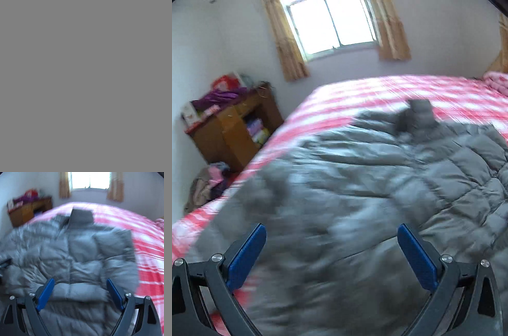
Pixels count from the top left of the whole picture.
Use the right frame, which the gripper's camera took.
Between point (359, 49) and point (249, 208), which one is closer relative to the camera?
point (249, 208)

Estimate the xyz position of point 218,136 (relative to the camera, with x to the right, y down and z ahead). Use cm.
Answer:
(-123.1, -35.1, 127.4)

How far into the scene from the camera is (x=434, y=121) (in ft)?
1.07

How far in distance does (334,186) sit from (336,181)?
11mm

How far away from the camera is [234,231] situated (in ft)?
0.72

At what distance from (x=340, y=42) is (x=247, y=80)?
1477 mm

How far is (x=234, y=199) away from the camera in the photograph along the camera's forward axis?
273 mm

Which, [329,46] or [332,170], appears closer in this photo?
[332,170]

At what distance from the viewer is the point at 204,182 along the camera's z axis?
1201 millimetres

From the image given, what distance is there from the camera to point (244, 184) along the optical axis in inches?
11.51

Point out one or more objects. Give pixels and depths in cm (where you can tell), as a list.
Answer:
- red-and-white checked bed (380, 90): 78.5 cm
- grey quilted puffer jacket (380, 194): 21.0 cm
- wooden desk (234, 134): 140.5 cm
- curtained window (331, 26)

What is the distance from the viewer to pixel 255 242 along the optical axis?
0.279 ft

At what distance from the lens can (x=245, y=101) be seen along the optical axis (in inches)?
62.08

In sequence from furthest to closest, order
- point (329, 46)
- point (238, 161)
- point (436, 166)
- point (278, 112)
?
point (278, 112) > point (329, 46) > point (238, 161) > point (436, 166)

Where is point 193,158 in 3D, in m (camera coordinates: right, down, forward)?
(-1.692, -0.143, 1.299)

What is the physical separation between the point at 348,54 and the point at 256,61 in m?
1.36

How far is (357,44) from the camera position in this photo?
168.5 cm

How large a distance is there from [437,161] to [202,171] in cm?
195.3
